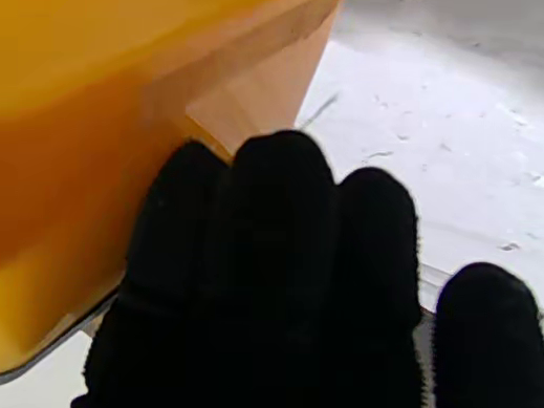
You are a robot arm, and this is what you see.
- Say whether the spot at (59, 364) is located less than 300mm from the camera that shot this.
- no
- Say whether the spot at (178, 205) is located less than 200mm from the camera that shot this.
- yes
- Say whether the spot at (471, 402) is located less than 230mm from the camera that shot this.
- yes
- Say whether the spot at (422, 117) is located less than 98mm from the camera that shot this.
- no
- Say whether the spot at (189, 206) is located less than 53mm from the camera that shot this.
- no
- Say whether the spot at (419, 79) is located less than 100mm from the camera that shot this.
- no
